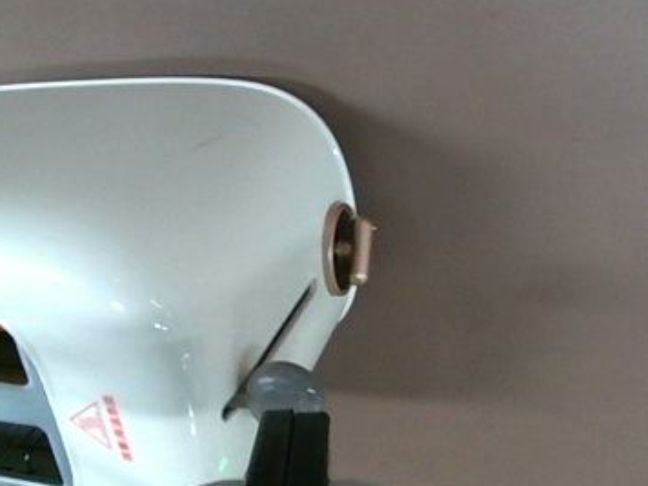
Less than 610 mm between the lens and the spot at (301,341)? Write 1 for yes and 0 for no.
1
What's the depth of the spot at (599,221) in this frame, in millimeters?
The distance from the camera to the spot at (599,221) is 304 mm.
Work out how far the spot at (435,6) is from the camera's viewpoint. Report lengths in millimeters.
The depth of the spot at (435,6) is 284 mm.
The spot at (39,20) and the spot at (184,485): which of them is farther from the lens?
Of the spot at (39,20) and the spot at (184,485), the camera is farther from the spot at (39,20).
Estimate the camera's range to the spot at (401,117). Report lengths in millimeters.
The distance from the camera to the spot at (401,117) is 310 mm.
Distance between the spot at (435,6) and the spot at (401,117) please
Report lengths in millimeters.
The Euclidean distance from the spot at (435,6) to the spot at (401,117) measures 51 mm.
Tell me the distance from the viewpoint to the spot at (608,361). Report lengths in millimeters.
Along the camera's viewing axis, the spot at (608,361) is 333 mm out.
